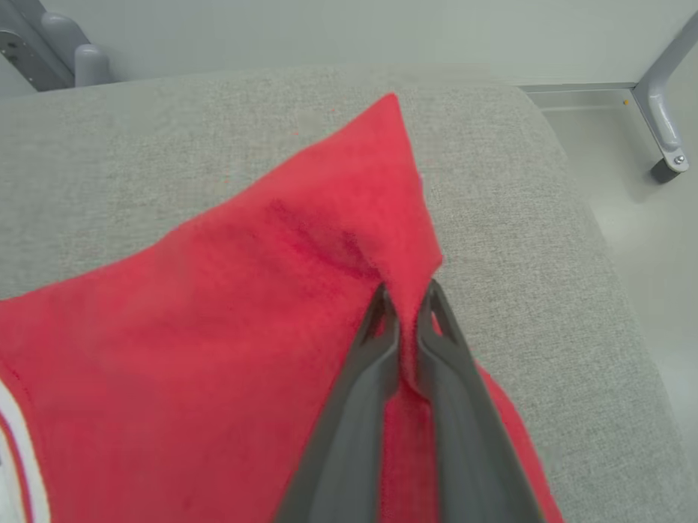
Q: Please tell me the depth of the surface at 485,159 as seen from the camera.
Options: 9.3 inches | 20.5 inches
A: 9.3 inches
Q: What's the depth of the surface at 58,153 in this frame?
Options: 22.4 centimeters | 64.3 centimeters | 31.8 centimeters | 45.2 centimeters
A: 22.4 centimeters
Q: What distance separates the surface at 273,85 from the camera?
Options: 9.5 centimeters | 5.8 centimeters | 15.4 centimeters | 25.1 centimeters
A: 25.1 centimeters
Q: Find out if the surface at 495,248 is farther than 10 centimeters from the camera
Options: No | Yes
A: Yes
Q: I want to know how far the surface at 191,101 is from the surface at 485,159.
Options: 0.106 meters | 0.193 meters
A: 0.193 meters
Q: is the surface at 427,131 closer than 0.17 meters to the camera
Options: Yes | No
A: No
